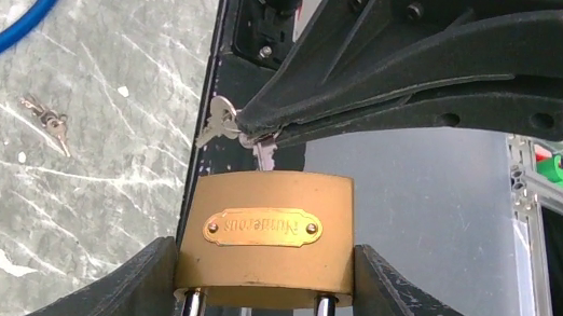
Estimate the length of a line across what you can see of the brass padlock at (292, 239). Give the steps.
Real span ≈ 5.5 cm
Endpoints: (183, 238), (352, 241)
Apparent span = √((352 - 183)² + (241 - 238)²) = 169 px
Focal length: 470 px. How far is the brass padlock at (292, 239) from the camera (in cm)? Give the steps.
Depth = focal length × real span / apparent span = 470 × 5.5 / 169 = 15.3 cm
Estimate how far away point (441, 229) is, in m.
0.609
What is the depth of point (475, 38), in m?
0.150
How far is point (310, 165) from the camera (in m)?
0.515
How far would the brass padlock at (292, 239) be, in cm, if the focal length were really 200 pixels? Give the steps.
Depth = focal length × real span / apparent span = 200 × 5.5 / 169 = 6.5 cm
